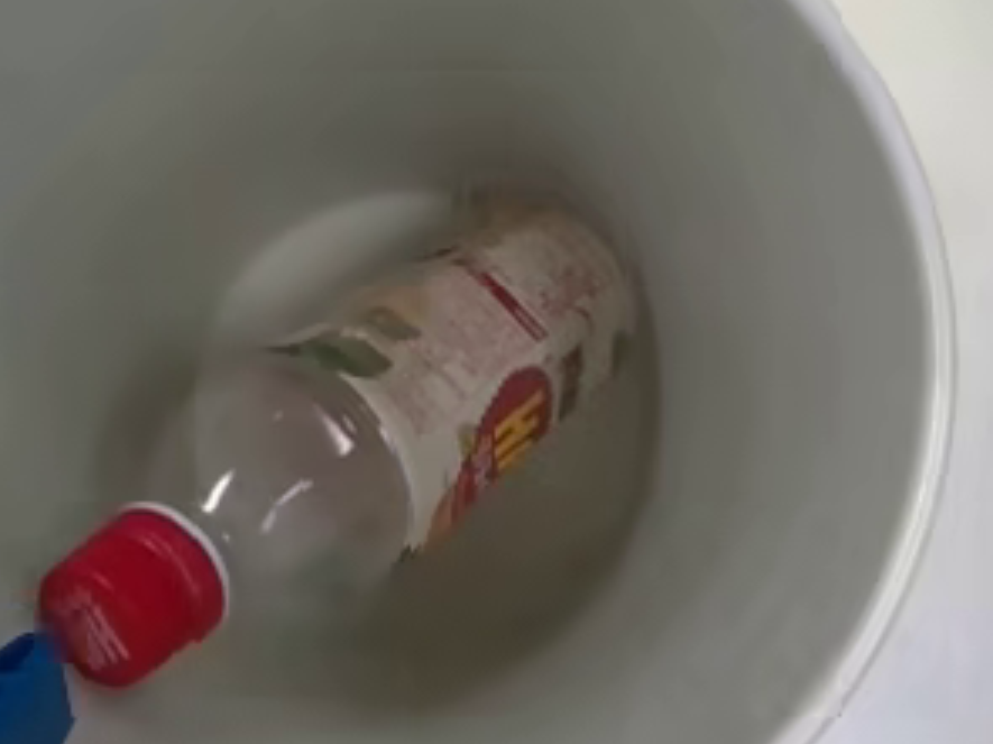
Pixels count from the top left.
grip width for the bottle: 0.059 meters
the bottle observed depth: 0.302 meters
